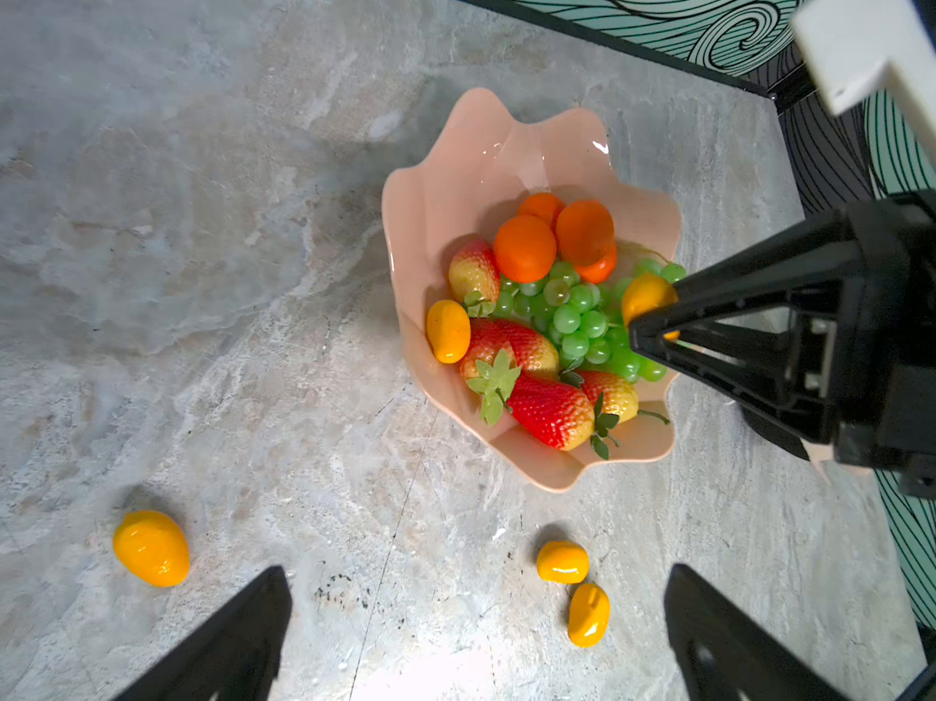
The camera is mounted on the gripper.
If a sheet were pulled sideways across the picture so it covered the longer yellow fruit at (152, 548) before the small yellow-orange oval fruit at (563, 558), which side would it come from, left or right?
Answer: left
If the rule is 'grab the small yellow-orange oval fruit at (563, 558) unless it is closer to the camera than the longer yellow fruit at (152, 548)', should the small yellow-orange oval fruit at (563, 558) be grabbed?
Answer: yes
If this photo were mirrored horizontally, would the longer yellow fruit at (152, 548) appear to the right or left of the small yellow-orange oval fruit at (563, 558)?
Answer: right
